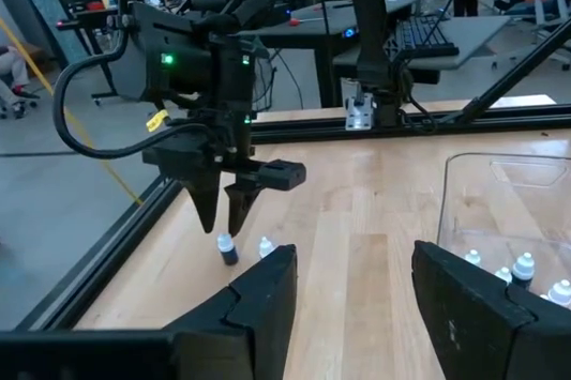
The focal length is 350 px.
- how far forward along the tool axis is the white cap located at (560,290) relative to the finger tips
Roughly is fine. Spell it out.
- sixteen centimetres
- Work out how far left or right the white cap located at (560,290) is from the claw. Roughly is fine. Spell it out.
- right: twenty centimetres
- Homework: given the wrist camera view, must the robot's hand move up or down to point directly at the white cap located at (560,290)?
- down
